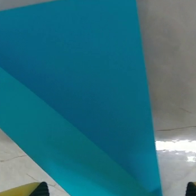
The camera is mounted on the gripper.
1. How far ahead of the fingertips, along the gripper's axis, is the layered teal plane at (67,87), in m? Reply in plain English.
The approach depth from the fingertips to the layered teal plane at (67,87) is about 0.02 m.
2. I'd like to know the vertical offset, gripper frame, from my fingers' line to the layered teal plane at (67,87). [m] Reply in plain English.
The gripper-frame vertical offset from the gripper line to the layered teal plane at (67,87) comes out to 0.04 m up.
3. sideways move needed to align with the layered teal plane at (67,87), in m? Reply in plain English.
The side-to-side move that centers the gripper on the layered teal plane at (67,87) is 0.02 m left.
